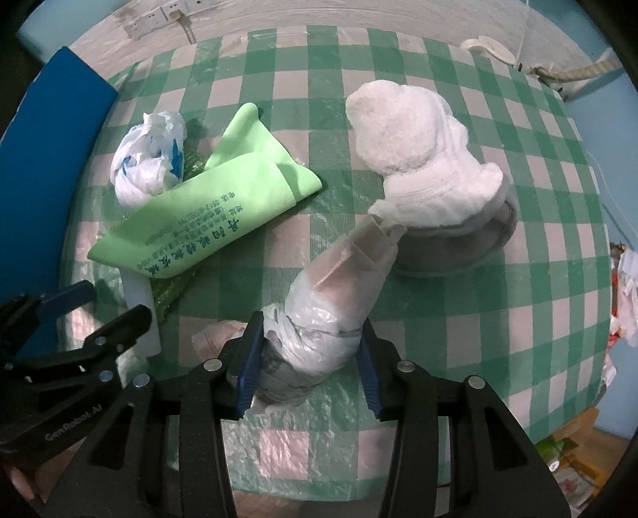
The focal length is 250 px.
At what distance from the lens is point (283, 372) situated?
0.315 feet

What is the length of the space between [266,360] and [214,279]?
3.03 inches

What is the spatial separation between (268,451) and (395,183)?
6.90 inches

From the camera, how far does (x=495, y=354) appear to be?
0.428 ft

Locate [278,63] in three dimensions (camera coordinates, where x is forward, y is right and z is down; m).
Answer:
(0.172, -0.027, -0.177)

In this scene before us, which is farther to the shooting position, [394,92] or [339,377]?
[339,377]

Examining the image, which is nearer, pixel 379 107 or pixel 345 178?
pixel 379 107

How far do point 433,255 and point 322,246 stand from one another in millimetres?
69

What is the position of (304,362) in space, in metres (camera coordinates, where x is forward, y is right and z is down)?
(0.095, -0.002, 0.043)

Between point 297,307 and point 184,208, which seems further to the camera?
point 184,208

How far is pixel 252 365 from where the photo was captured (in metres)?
0.083

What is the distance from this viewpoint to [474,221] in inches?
4.04

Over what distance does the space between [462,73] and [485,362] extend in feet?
0.872

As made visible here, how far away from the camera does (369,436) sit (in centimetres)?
12.0

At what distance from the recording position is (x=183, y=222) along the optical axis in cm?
12.9

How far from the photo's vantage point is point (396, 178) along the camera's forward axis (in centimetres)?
11.6

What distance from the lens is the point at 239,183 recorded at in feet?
0.457

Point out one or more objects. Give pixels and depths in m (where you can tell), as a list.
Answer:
- white fluffy towel (419, 155): 0.101 m
- rope (574, 71)
- bag (147, 163): 0.113 m
- green checked cloth (518, 318)
- plastic-wrapped roll (330, 299): 0.095 m
